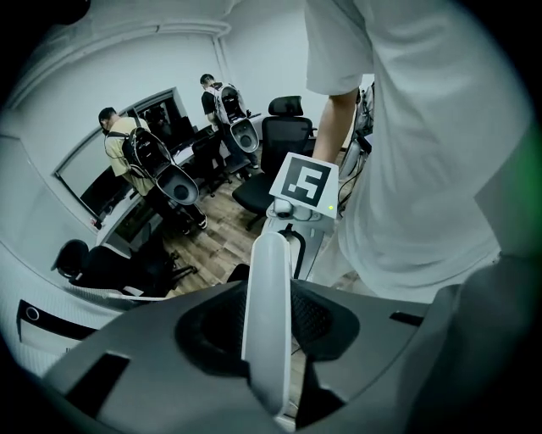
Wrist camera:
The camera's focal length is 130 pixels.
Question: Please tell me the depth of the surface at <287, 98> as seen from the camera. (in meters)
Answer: 0.889 m

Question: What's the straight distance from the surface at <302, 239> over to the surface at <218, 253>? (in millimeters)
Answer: 1364 mm

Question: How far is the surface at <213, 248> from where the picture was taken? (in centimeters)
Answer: 138.7 cm

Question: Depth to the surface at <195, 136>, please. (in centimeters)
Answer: 130.3 cm

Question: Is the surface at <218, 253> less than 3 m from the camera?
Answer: Yep

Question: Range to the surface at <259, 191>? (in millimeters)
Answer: 1165 mm

